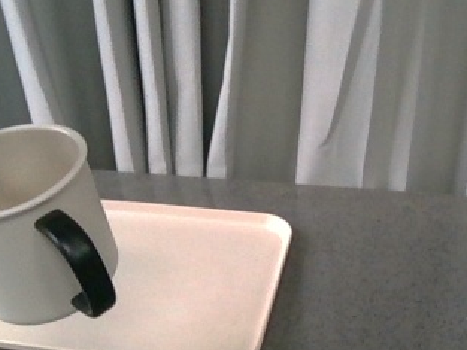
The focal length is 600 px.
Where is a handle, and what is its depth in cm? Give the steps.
Position in the image: (96, 297)
Endpoints: (53, 210), (102, 314)
Apparent size = √((102 − 53)² + (314 − 210)²) = 115 px
Actual size ≈ 7.2 cm
Distance from the camera = focal length × actual size / apparent size = 600 × 7.2 / 115 = 37.6 cm
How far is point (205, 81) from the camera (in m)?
0.652
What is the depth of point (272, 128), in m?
0.684
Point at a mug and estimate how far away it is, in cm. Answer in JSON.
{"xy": [30, 239], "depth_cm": 33.7}
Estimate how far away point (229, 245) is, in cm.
58.0
